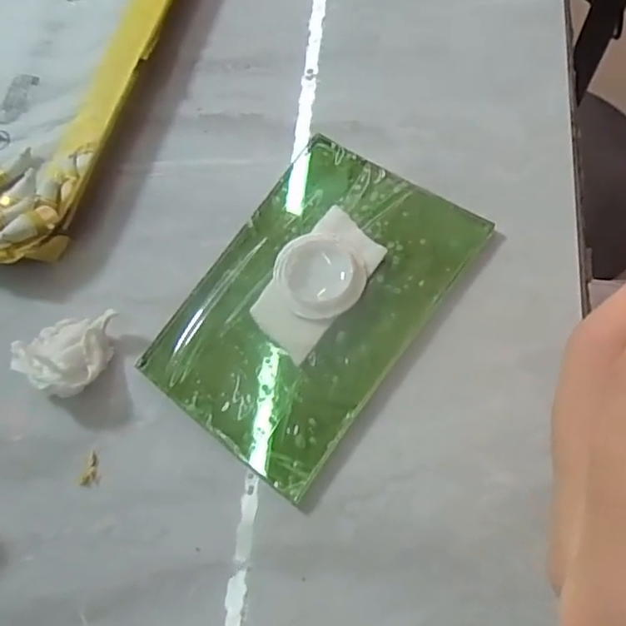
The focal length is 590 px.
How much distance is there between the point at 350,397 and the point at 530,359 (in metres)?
0.055

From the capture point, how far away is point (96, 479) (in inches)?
6.85

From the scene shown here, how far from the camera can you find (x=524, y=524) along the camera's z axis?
160mm

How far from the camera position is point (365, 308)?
0.181 m

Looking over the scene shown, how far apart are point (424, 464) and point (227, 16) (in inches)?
7.36

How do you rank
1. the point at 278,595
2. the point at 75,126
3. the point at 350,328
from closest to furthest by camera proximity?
the point at 278,595, the point at 350,328, the point at 75,126

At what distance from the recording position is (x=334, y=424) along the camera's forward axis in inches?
6.73

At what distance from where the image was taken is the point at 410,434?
6.69 inches

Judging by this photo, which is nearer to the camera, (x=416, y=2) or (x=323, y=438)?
(x=323, y=438)

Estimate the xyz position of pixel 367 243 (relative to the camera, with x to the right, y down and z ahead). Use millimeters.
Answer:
(17, -22, 187)

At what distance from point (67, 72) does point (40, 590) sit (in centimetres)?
18.1

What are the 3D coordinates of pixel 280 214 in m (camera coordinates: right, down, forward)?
(-0.011, -0.033, 0.196)

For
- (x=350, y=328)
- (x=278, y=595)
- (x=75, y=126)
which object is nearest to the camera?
(x=278, y=595)

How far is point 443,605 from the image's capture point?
156 millimetres

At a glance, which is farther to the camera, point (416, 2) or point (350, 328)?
point (416, 2)

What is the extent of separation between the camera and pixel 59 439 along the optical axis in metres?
0.179

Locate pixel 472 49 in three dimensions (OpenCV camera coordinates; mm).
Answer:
(60, -99, 222)

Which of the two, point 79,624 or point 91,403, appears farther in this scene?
point 91,403

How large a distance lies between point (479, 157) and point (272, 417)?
113 millimetres

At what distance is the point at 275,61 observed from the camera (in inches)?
8.91

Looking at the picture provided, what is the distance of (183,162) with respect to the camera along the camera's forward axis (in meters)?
0.212

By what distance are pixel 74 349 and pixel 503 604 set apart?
0.458 feet
